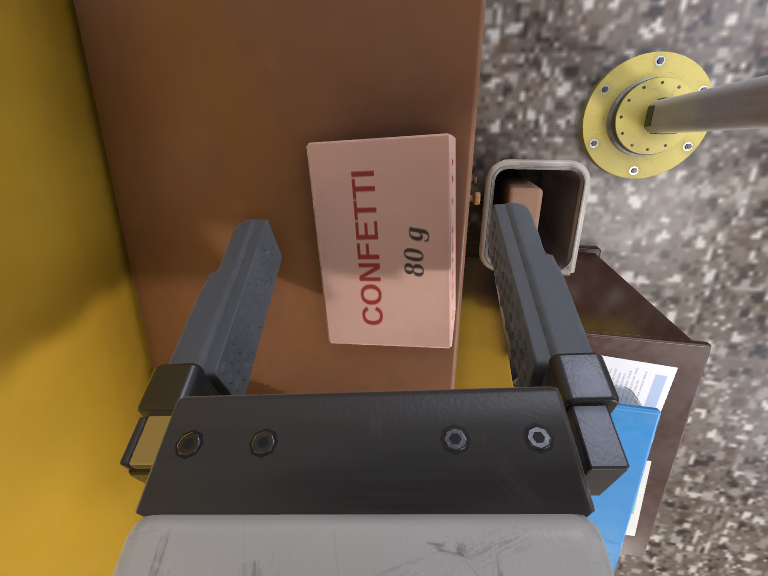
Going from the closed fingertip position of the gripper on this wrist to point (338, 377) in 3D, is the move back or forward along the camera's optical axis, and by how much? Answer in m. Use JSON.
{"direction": "forward", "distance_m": 0.066}

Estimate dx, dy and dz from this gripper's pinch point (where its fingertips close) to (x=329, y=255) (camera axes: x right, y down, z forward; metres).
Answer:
(-0.017, 0.007, 0.007)

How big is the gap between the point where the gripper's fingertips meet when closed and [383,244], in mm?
4

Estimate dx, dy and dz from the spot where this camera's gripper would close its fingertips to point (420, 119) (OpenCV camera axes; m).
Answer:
(0.015, -0.044, 0.020)

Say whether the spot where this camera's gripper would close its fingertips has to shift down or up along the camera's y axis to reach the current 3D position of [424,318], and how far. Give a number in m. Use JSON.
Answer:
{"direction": "down", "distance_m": 0.028}

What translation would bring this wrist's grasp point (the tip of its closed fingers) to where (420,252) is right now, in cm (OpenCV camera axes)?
(1.3, 0.7, 0.0)

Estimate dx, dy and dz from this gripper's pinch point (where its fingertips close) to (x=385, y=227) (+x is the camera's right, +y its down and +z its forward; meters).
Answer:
(0.002, -0.001, 0.000)

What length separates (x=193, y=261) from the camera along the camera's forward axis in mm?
189

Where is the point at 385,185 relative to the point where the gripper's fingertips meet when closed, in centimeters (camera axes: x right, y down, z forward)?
(0.2, -1.4, -0.5)

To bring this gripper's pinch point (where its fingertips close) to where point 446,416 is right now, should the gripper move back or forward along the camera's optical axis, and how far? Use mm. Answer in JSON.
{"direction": "back", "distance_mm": 62}

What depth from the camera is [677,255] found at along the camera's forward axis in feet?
4.542

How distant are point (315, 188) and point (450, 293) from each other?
56 mm

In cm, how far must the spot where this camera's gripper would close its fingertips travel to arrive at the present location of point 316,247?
5.3

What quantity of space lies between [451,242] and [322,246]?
0.043 meters

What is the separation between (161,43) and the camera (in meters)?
0.159

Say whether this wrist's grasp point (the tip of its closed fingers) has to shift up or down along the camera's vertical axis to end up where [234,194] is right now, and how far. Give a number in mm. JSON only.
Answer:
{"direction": "up", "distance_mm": 22}

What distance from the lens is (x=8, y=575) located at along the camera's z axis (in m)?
0.156

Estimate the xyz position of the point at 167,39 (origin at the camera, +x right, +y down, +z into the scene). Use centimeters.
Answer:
(-8.5, -9.8, 15.8)

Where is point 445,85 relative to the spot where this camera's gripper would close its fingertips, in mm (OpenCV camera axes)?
(23, -54, 14)

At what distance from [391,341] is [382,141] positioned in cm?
6.7
